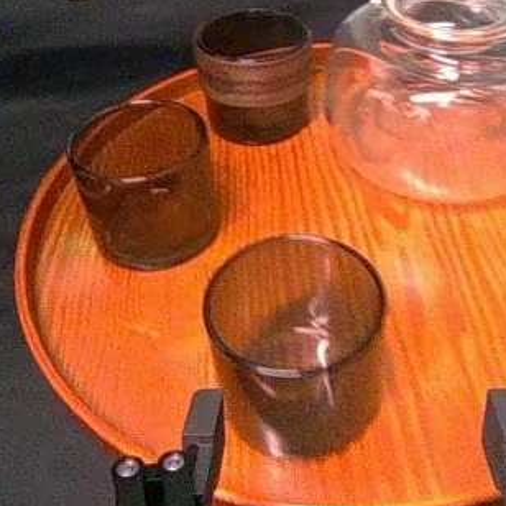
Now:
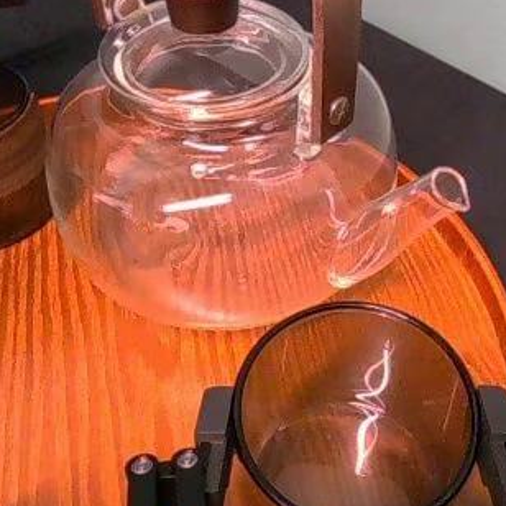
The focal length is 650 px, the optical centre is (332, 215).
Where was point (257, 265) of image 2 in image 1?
[474, 153]
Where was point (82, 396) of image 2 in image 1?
[344, 235]
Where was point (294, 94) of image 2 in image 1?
out of view
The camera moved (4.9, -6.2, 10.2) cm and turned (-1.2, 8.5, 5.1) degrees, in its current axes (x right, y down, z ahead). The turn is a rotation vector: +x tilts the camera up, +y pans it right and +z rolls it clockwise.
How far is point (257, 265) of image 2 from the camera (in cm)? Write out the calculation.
Same point in image 1: (474, 153)
Lens distortion: small
Without the rotation = (474, 153) rotated by (1.2, -8.5, -5.1) degrees = (369, 133)
Shift in y = 133 - 265 = -132 px
Pixels from centre = 133 - 215 = -82 px
Depth = (focal length · move down - pixels from centre · move ahead) / shift = (650 · (-6.2) - (-82) · 10.2) / (-132) = (-4030 - (-836.4)) / (-132) = -3193.6 / (-132) = 24.2 cm
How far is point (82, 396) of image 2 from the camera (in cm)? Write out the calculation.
Same point in image 1: (344, 235)
Lens distortion: small
Without the rotation = (344, 235) rotated by (1.2, -8.5, -5.1) degrees = (248, 225)
Shift in y = 225 - 396 = -171 px
Pixels from centre = 225 - 215 = 10 px
Depth = (focal length · move down - pixels from centre · move ahead) / shift = (650 · (-6.2) - 10 · 10.2) / (-171) = (-4030 - 102) / (-171) = -4132 / (-171) = 24.2 cm
